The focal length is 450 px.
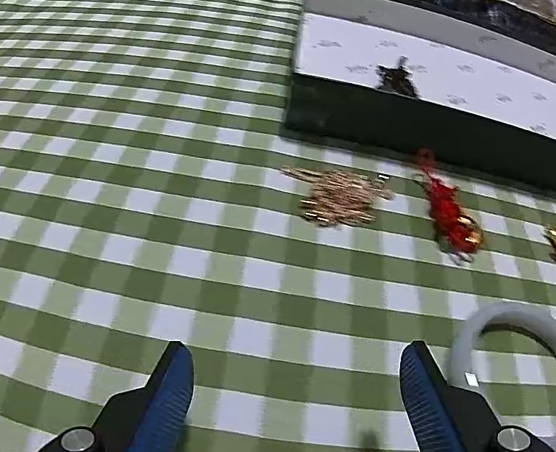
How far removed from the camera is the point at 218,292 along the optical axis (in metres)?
0.167

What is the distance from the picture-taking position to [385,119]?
23.2cm

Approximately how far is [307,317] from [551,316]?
0.117 metres

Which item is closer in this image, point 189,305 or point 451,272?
point 189,305

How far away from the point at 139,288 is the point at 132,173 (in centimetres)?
6.6

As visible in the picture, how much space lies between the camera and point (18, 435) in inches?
4.55

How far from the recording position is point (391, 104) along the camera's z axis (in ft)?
0.737

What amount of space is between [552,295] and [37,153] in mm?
265

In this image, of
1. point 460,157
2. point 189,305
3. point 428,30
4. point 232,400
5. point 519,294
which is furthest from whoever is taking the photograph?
point 428,30

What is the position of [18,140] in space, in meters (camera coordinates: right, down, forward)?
(-0.139, -0.046, 0.211)

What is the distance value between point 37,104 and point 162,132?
8.5 cm

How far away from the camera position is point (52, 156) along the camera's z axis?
0.206 metres

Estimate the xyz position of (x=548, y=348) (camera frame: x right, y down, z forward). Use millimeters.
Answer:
(118, 53, 168)

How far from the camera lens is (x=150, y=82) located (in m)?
0.262

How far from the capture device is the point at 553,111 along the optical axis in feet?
1.109

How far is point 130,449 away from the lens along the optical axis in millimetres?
74

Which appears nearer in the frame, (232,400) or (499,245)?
(232,400)

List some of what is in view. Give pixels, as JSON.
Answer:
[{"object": "white bangle", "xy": [519, 375]}]
